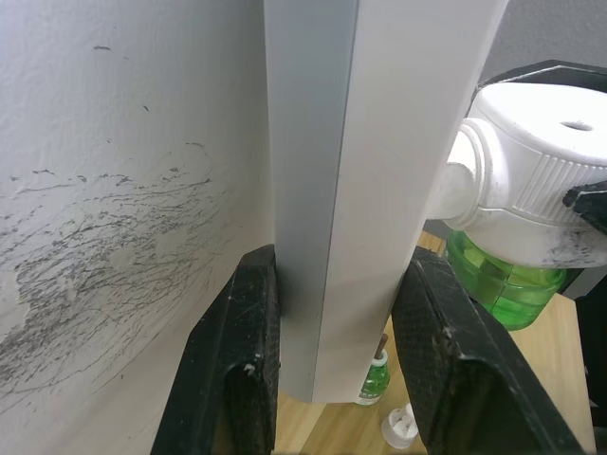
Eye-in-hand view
Compared with pixel x=31, y=424, pixel x=153, y=312 is farther from the lens by 2.6 cm.
The estimated distance from pixel x=400, y=169 to pixel x=65, y=201 is 6.9 cm.
Between pixel x=400, y=169 and pixel x=535, y=151, the one more in the foreground is pixel x=400, y=169.
Measured from the camera, pixel x=65, y=201 is 7.9 cm away.
The distance of pixel x=98, y=157 from pixel x=535, y=151 is about 9.9 cm.
Looking through the camera, pixel x=98, y=157 is about 8.1 cm away.
The camera sees pixel x=48, y=252 at a depth of 8.2 cm.
Going straight from pixel x=153, y=312 to pixel x=31, y=424 covers 4.2 cm.
